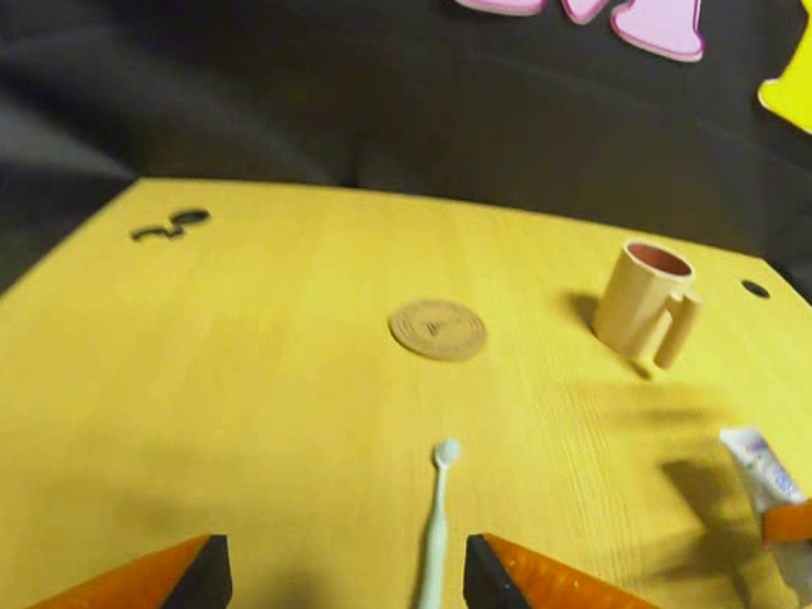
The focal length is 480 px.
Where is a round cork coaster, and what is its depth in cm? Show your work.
Position in the image: (437, 328)
Edges: (390, 331), (486, 331)
Span in the image = 486 - 390 = 96 px
Actual span ≈ 8.8 cm
Distance from the camera = focal length · actual span / span in the image = 480 · 8.8 / 96 = 44.0 cm
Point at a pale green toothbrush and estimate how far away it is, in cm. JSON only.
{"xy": [433, 556], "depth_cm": 24.3}
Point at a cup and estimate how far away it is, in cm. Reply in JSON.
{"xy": [641, 298], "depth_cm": 38.2}
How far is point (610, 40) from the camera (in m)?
0.442
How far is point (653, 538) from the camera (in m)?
0.252
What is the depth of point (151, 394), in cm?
33.3
